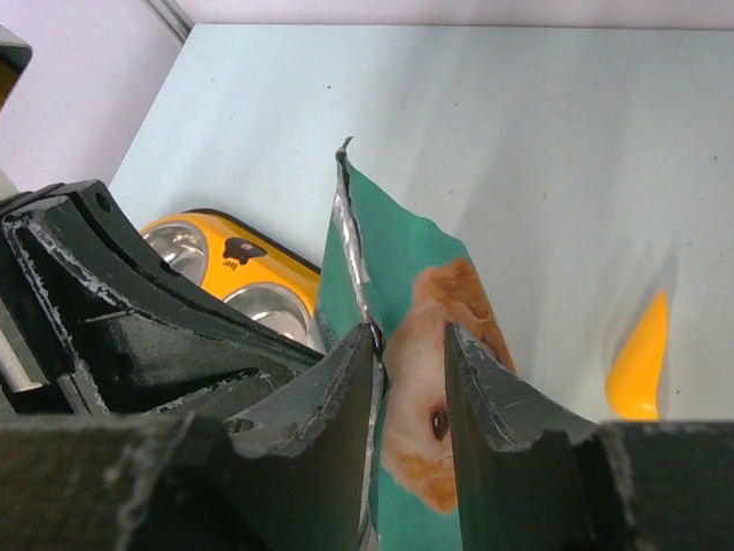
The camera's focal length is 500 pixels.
Moving straight along its axis, the tool tip reaches the level of the scoop at (637, 367) after 11.6 centimeters.
Relative to the gripper, the scoop at (637, 367) is on the right.
